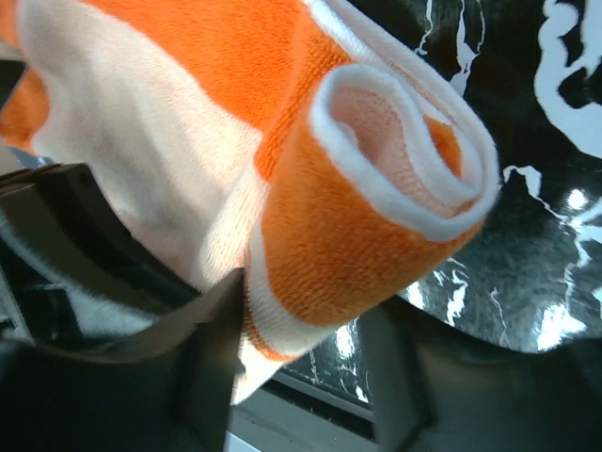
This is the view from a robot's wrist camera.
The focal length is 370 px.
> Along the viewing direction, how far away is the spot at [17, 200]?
135 mm
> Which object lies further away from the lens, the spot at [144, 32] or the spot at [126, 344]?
The spot at [144, 32]
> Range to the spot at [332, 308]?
101 mm
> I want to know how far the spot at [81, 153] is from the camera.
194 mm
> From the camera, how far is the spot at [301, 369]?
256 mm
